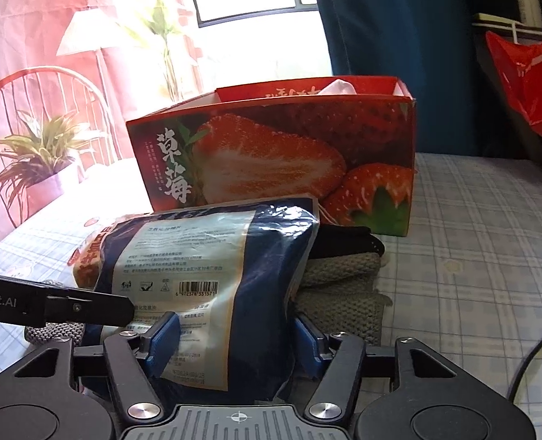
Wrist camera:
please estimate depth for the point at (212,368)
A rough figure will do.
Close to 12 cm.
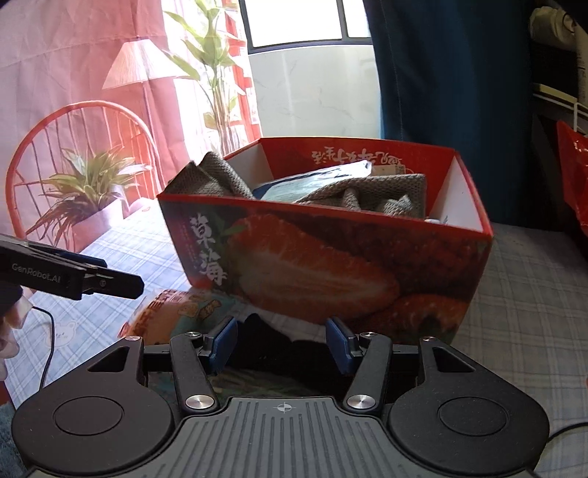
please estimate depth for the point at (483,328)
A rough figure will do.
Close to 22 cm.
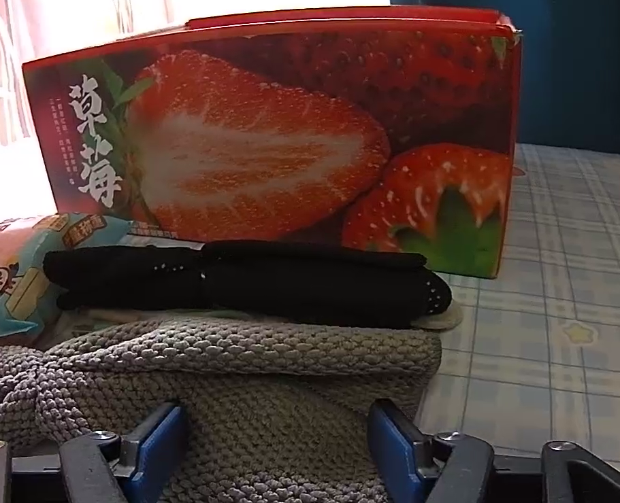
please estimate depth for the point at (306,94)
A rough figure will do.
Close to 24 cm.
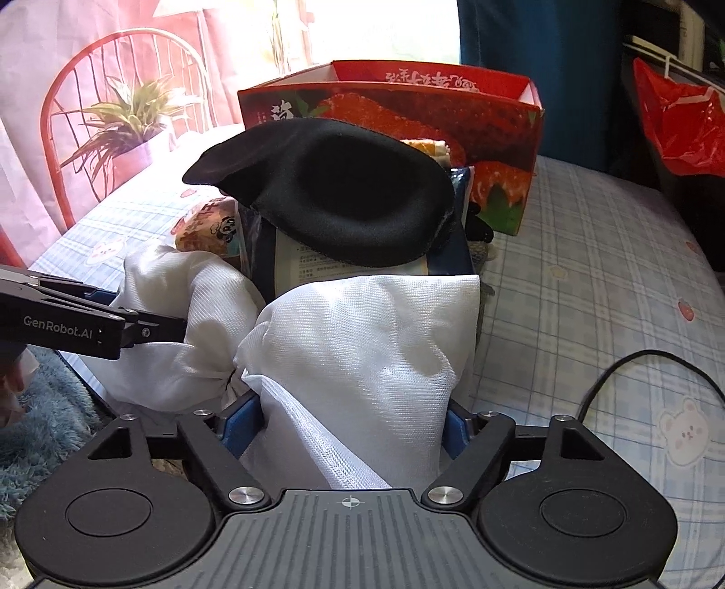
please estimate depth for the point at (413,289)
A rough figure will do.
Close to 13 cm.
